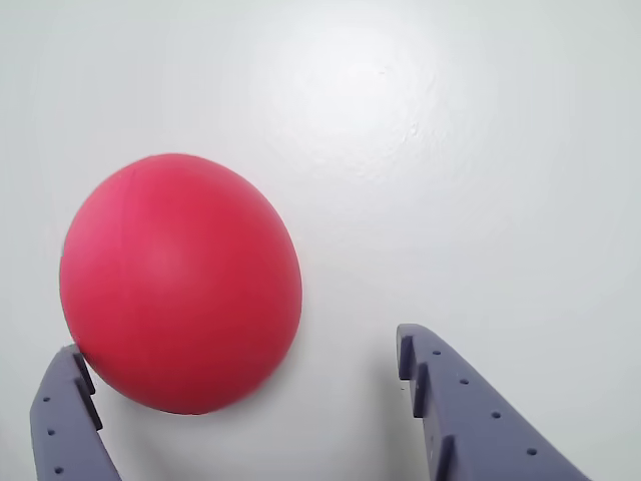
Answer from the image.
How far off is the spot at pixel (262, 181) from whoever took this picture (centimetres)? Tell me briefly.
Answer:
Depth: 18.6 cm.
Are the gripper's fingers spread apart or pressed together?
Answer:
The gripper's fingers are spread apart.
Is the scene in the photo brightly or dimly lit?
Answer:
Brightly lit
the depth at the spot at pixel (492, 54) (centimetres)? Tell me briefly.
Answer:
Looks like 19.0 cm.
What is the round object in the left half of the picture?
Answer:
A red ball
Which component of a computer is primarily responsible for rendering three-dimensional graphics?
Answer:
The graphics processing unit
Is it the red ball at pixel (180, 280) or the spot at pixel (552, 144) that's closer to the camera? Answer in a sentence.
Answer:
The red ball at pixel (180, 280) is in front.
